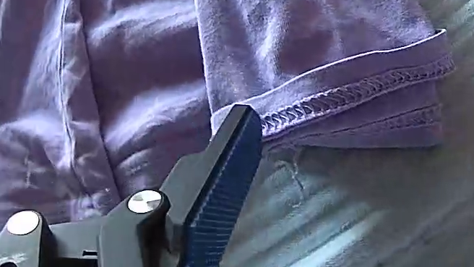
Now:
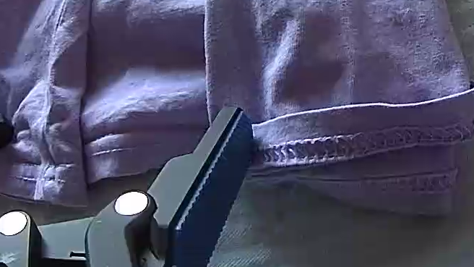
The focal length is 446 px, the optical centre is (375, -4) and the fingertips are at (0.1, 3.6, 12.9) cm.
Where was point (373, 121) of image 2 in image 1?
[364, 69]
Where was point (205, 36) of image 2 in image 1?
[201, 40]
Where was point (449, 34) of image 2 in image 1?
out of view
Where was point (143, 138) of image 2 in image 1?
[167, 148]
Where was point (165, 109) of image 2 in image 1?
[181, 117]
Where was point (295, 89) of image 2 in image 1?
[294, 58]
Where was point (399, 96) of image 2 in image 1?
[381, 49]
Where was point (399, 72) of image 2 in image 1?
[375, 32]
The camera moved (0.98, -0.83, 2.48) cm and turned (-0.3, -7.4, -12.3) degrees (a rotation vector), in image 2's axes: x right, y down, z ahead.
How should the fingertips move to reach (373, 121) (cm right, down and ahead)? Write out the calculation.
Same point in image 1: (364, 69)
Lens distortion: small
With the camera's turn undone = (364, 69) rotated by (0.3, 7.4, 12.3) degrees = (406, 69)
Disparity in y = 69 - 121 = -52 px
Pixels from centre = 69 - (-4) = 73 px
Depth = (focal length * move down - pixels from centre * move ahead) / disparity = (446 * (-0.83) - 73 * 2.48) / (-52) = (-370.18 - 181.04) / (-52) = -551.22 / (-52) = 10.6 cm
Right of the camera = (x - centre x) * depth / focal length = (373 - 375) * 10.6 / 446 = 0.0 cm
Down from the camera = (y - centre y) * depth / focal length = (121 - (-4)) * 10.6 / 446 = 3.0 cm
From the fingertips = (right, down, depth) - fingertips = (0.0, 3.0, 10.6) - (0.1, 3.6, 12.9) = (-0.1, -0.6, -2.3) cm
Between the fingers? maybe
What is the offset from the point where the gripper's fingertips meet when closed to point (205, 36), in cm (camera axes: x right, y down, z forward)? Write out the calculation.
Same point in image 1: (201, 40)
Lens distortion: large, but it mostly cancels out here
With the camera's turn undone = (201, 40) rotated by (0.3, 7.4, 12.3) degrees = (259, 5)
Disparity in x = 259 - 205 = 54 px
Pixels from centre = 259 - 375 = -116 px
Depth = (focal length * move right - pixels from centre * move ahead) / disparity = (446 * 0.98 - (-116) * 2.48) / 54 = (437.08 - (-287.68)) / 54 = 724.76 / 54 = 13.4 cm
Right of the camera ~ -5.4 cm
Down from the camera ~ 1.3 cm
From the fingertips = (right, down, depth) - fingertips = (-5.4, 1.3, 13.4) - (0.1, 3.6, 12.9) = (-5.5, -2.3, 0.5) cm
Between the fingers? no
